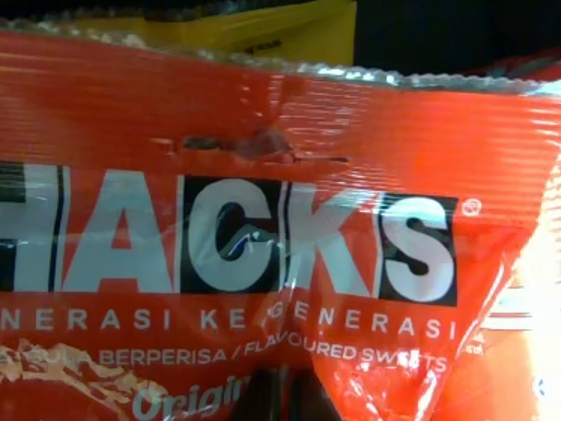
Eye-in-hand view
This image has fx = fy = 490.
Input: I need the actual distance from pixel (68,71) to pixel (179,382), not the on-screen one.
Output: ~5.4 centimetres
Input: What is the direct line distance between pixel (47,354) and pixel (459,221)?
Output: ~7.4 centimetres
Input: So how far away from us is pixel (275,391) in this picture?
Output: ~8.2 centimetres
